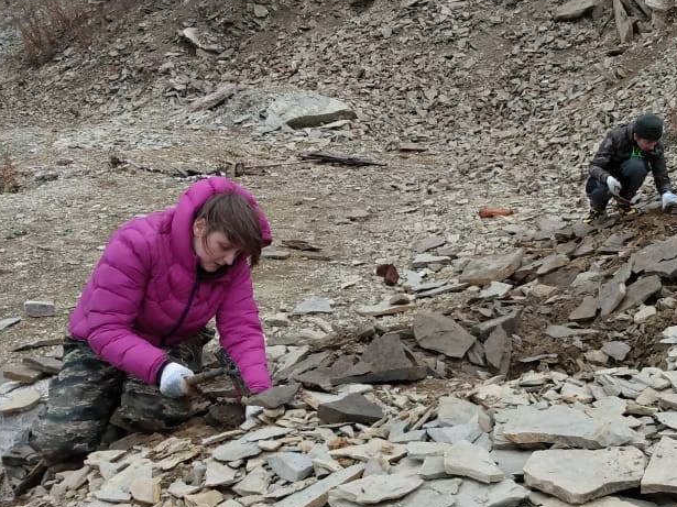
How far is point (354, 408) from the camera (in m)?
3.605
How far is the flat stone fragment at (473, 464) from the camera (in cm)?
293.4
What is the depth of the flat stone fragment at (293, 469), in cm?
319.3
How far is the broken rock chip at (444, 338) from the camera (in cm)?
457.0
